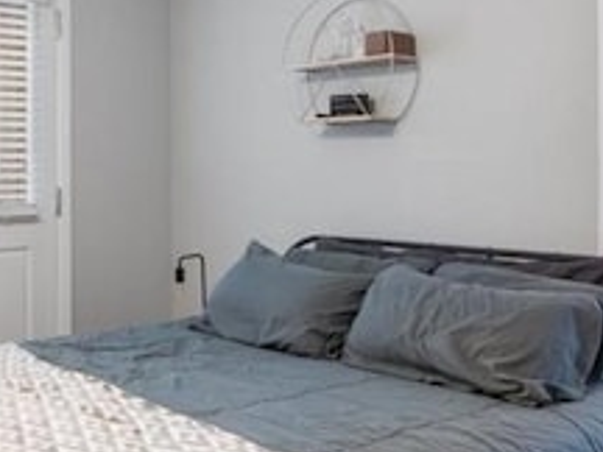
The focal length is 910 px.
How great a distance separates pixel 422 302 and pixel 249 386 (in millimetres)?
600

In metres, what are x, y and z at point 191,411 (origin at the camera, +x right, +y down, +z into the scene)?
(-0.27, 0.44, 2.17)

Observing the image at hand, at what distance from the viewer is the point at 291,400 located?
233 cm

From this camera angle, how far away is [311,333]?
2.93 m

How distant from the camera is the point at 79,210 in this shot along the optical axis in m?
4.08

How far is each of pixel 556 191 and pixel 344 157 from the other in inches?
34.3

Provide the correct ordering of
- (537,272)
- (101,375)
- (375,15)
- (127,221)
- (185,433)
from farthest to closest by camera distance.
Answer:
(127,221) → (375,15) → (537,272) → (101,375) → (185,433)

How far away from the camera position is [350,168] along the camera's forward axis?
3706 millimetres

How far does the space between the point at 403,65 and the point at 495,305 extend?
119 centimetres

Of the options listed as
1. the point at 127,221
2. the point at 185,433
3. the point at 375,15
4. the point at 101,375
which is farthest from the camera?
the point at 127,221

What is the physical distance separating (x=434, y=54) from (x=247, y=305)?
1147 millimetres

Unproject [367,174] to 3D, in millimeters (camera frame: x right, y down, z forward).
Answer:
(238, -205, 3655)

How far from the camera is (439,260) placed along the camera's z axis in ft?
10.8

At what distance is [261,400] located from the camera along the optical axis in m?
2.31

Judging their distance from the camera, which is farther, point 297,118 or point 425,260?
point 297,118

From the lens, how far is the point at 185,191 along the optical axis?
4397mm

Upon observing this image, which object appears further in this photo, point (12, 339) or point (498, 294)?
point (12, 339)

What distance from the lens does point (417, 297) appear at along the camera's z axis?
2.78 m

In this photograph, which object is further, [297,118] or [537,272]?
[297,118]

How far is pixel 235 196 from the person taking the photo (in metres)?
4.17

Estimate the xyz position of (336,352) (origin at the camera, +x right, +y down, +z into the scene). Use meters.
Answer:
(0.09, 0.39, 2.90)

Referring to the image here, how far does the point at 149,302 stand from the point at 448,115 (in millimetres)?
1787

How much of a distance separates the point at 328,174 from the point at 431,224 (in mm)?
514
